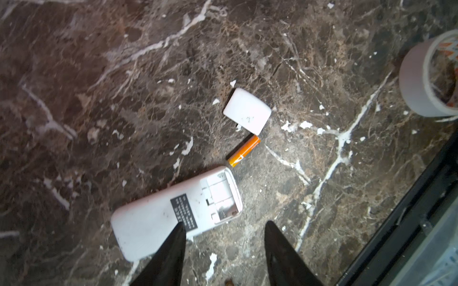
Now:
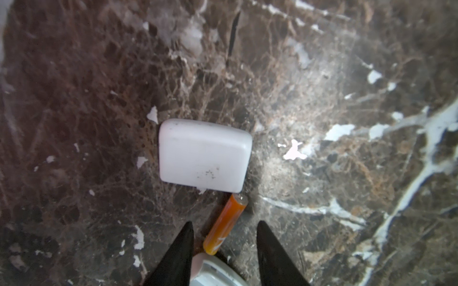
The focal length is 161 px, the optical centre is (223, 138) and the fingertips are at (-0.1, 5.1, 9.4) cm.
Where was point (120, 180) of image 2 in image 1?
[199, 106]
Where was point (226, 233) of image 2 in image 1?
[245, 154]
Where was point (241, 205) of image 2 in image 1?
[258, 139]
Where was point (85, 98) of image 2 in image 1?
[208, 63]
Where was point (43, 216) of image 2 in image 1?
[140, 109]
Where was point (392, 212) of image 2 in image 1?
[323, 179]
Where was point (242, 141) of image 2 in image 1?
[268, 109]
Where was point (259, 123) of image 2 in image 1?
[275, 107]
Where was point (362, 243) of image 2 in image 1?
[307, 196]
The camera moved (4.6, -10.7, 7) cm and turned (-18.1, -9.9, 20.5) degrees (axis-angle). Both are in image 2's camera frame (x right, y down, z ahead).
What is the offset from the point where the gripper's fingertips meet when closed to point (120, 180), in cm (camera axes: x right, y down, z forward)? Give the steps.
In image 1: (199, 106)
Lens distortion: small
Without the rotation = (199, 106) rotated by (18.1, 9.9, -20.5) degrees = (205, 57)
Disparity in y = 57 − 180 = -123 px
Pixels from centre = 57 − 138 = -81 px
Depth = (focal length × move down − pixels from centre × move ahead) ÷ disparity = (161 × (-10.7) − (-81) × 7) ÷ (-123) = (-1722.7 − (-567)) ÷ (-123) = -1155.7 ÷ (-123) = 9.4 cm
Right of the camera = (x − centre x) × depth ÷ focal length = (120 − 223) × 9.4 ÷ 161 = -6.0 cm
Down from the camera = (y − centre y) × depth ÷ focal length = (180 − 138) × 9.4 ÷ 161 = 2.5 cm
From the fingertips = (right, down, depth) − fingertips = (-6.0, 2.5, 9.4) − (-0.1, 5.1, 9.4) = (-5.9, -2.6, 0.0) cm
Between the fingers? no
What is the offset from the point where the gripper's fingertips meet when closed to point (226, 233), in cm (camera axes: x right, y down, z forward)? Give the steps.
In image 1: (245, 154)
Lens distortion: small
Without the rotation = (245, 154) rotated by (18.1, 9.9, -20.5) degrees = (270, 88)
Disparity in y = 88 − 233 = -145 px
Pixels from centre = 88 − 138 = -50 px
Depth = (focal length × move down − pixels from centre × move ahead) ÷ disparity = (161 × (-10.7) − (-50) × 7) ÷ (-145) = (-1722.7 − (-350)) ÷ (-145) = -1372.7 ÷ (-145) = 9.5 cm
Right of the camera ≈ 0.2 cm
Down from the camera ≈ 5.3 cm
From the fingertips = (right, down, depth) − fingertips = (0.2, 5.3, 9.5) − (-0.1, 5.1, 9.4) = (0.3, 0.2, 0.1) cm
Between the fingers? yes
